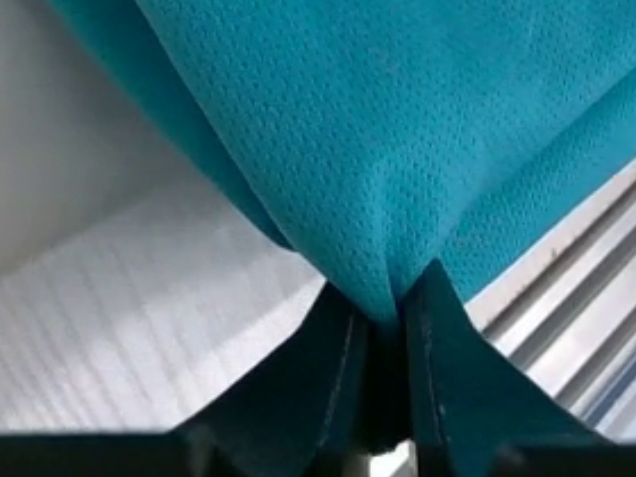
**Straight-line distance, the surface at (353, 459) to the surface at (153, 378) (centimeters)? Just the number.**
8.9

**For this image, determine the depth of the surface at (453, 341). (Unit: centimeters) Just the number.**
10.3

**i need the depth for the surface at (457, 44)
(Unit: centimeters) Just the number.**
13.4

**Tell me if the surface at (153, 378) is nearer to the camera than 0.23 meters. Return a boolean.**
true

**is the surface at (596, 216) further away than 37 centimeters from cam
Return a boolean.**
false

